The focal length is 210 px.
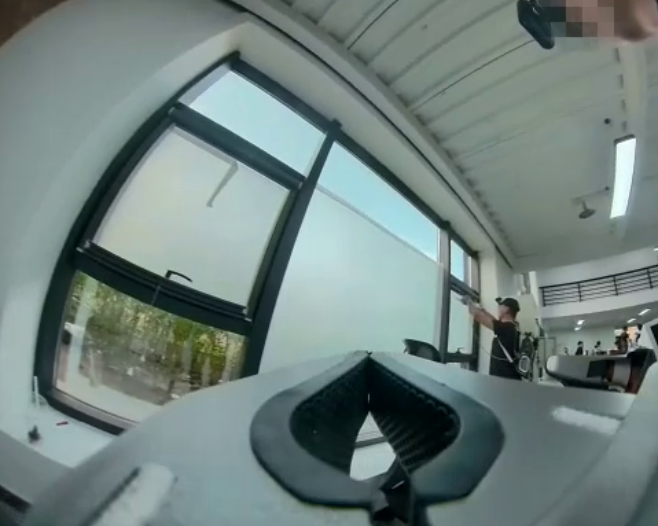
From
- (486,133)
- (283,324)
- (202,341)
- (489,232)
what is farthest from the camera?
(489,232)

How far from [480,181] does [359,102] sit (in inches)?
61.04

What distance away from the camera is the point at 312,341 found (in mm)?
1117

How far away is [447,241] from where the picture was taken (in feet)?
6.662

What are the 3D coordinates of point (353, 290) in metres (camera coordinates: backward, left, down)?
(-1.326, -0.157, 0.178)

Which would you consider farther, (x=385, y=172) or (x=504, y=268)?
(x=504, y=268)

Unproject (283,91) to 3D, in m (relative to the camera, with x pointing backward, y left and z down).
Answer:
(-1.223, 0.370, -1.218)

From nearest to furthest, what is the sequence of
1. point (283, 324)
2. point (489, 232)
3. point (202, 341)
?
point (202, 341) → point (283, 324) → point (489, 232)

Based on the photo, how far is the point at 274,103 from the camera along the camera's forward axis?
1248 millimetres

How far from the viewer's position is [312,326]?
3.718ft

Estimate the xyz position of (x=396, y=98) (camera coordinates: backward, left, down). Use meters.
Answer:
(-1.263, -0.479, -1.277)

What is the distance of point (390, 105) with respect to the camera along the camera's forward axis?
3.994 ft

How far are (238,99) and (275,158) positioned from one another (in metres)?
0.572

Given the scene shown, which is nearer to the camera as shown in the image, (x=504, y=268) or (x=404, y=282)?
(x=404, y=282)

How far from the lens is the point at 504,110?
1.014 metres

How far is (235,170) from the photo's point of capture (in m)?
1.039

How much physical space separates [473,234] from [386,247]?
4.836ft

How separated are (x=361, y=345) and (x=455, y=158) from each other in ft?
6.151

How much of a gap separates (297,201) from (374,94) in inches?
38.60

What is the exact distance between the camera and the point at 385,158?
62.52 inches

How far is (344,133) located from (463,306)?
225.9cm

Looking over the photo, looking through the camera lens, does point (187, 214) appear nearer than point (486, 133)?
Yes

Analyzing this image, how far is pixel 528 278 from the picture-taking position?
14.219ft
